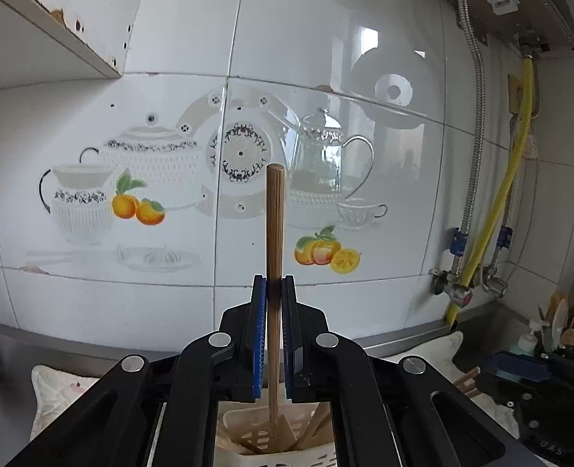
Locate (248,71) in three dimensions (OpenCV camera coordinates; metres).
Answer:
(-0.043, -0.183, 0.282)

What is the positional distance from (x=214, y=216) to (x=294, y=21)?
0.260 metres

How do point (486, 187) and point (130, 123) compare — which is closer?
point (130, 123)

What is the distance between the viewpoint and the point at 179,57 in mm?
254

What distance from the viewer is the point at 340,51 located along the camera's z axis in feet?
0.990

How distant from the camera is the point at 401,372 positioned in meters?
0.066

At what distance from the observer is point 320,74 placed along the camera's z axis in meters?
0.305

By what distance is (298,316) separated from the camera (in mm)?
94

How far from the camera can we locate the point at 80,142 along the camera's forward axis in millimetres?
248

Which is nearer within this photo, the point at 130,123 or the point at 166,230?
the point at 130,123

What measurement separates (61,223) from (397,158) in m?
0.454

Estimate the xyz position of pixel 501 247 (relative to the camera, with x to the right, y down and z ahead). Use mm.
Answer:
(426, 37, 442)

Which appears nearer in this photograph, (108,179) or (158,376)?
(158,376)

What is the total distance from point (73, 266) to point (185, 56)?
291mm

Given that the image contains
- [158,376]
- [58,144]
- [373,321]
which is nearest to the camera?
[158,376]

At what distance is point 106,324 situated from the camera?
0.318m

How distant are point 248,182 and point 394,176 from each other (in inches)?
8.08

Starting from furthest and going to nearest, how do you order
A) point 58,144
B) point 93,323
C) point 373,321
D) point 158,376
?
1. point 373,321
2. point 93,323
3. point 58,144
4. point 158,376

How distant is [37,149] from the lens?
0.230 metres

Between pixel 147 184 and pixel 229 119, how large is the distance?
11.9cm

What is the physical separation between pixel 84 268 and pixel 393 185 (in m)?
0.431

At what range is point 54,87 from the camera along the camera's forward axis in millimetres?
214

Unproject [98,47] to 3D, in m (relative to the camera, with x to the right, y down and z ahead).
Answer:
(-0.160, -0.154, 0.161)
